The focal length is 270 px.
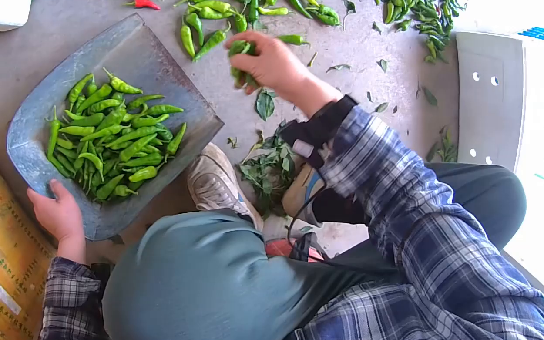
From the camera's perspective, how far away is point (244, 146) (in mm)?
532

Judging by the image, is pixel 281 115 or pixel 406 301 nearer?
pixel 406 301

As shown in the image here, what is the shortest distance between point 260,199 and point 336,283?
1.029 ft

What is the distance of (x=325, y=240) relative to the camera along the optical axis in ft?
2.349

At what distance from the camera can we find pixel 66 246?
297mm

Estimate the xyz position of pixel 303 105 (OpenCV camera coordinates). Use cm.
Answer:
(4.0, -8.2, 32.9)

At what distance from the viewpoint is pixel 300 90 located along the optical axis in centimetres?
31.3

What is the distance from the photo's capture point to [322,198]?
0.537 meters

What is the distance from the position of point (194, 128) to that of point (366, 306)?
41.4 cm

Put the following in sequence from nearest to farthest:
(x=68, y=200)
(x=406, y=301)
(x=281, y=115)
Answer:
(x=406, y=301) < (x=68, y=200) < (x=281, y=115)

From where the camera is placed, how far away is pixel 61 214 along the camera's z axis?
12.11 inches

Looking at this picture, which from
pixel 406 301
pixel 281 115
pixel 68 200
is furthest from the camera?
pixel 281 115

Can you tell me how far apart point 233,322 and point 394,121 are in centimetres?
65.0

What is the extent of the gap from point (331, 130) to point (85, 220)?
433 mm

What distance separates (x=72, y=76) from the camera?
33.7 centimetres

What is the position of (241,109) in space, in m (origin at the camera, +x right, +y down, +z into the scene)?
(-0.057, -0.116, 0.503)

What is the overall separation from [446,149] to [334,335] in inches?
32.63

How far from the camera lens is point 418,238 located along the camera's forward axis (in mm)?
237

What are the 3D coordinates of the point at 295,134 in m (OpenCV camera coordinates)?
(0.029, -0.044, 0.333)

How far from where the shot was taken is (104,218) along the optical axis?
0.431m

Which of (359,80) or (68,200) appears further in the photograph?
(359,80)

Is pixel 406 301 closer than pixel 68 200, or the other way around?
pixel 406 301

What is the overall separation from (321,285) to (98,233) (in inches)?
14.93
